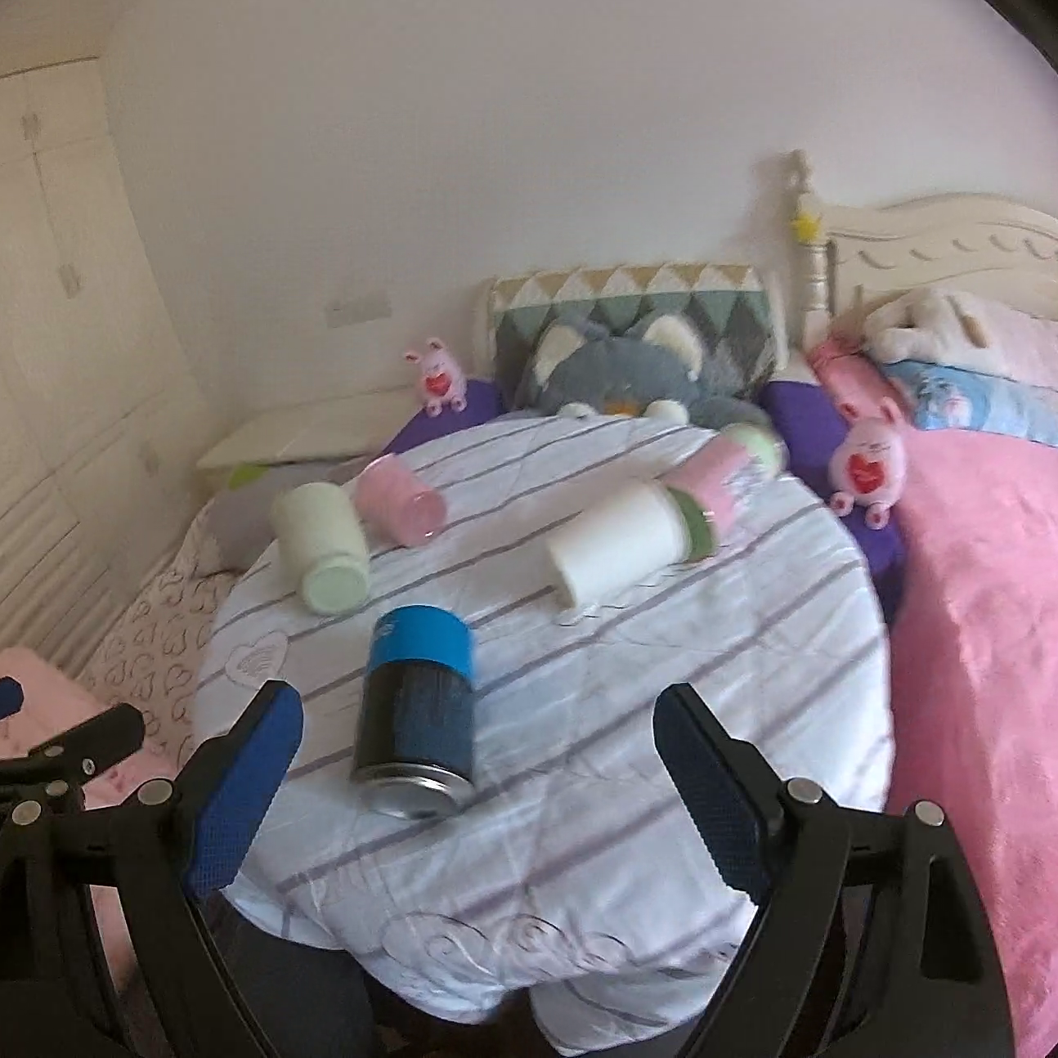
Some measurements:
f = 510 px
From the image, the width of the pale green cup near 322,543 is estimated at 6.9 cm.
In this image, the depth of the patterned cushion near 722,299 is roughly 90.4 cm.
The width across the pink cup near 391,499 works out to 5.7 cm.
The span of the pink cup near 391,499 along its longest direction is 8.6 cm.
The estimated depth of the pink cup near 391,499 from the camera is 42.6 cm.
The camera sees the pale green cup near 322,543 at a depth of 38.1 cm.
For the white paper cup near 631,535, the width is 6.0 cm.
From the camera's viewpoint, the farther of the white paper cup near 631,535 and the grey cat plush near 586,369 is the grey cat plush.
